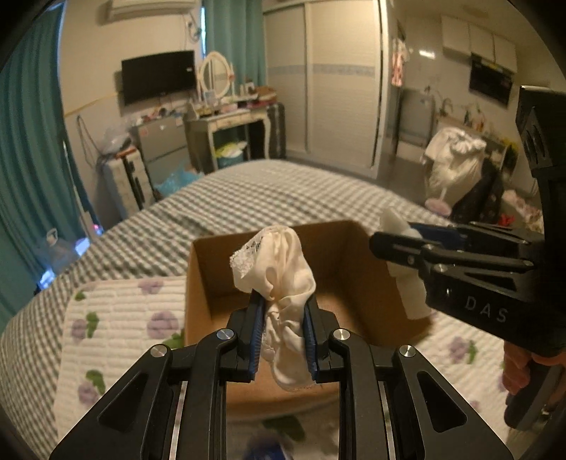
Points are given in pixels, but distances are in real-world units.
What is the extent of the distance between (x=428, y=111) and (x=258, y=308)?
11.012ft

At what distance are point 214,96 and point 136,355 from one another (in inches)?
89.23

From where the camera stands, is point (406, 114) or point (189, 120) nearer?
point (189, 120)

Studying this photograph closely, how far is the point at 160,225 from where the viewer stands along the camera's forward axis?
1.350 feet

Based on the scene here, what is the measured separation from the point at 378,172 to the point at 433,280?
7.601ft

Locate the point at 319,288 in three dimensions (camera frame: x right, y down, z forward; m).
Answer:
(0.059, 0.076, 0.319)

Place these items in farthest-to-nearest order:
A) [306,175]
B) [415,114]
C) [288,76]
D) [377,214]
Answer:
1. [415,114]
2. [288,76]
3. [306,175]
4. [377,214]

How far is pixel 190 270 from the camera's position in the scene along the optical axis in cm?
20.4

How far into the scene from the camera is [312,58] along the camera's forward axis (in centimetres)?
171.0

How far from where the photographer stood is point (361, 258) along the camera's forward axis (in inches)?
10.93

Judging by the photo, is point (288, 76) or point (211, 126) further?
point (288, 76)

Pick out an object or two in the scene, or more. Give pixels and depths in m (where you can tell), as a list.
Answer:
- cream lace-trimmed cloth (279, 269)
- cardboard box (350, 272): 0.305 m

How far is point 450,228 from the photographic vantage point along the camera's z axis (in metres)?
0.12

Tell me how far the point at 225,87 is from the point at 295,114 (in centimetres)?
87.5

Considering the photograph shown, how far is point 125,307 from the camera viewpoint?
25.4cm

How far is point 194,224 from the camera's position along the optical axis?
0.42 meters

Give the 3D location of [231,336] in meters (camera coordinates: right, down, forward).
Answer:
(-0.018, 0.037, 0.074)

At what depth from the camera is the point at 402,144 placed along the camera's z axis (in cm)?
260.9
